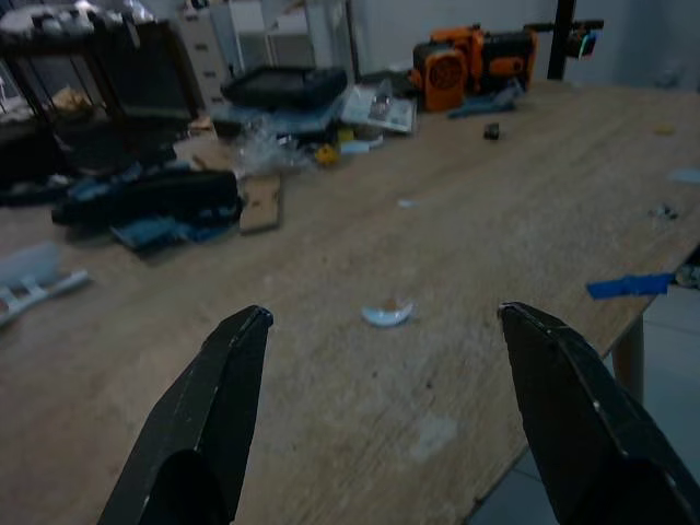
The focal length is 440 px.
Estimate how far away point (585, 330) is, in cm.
30.0
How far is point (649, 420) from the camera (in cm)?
6.9
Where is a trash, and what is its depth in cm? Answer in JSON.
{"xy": [392, 314], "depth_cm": 33.9}
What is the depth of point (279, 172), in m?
0.572
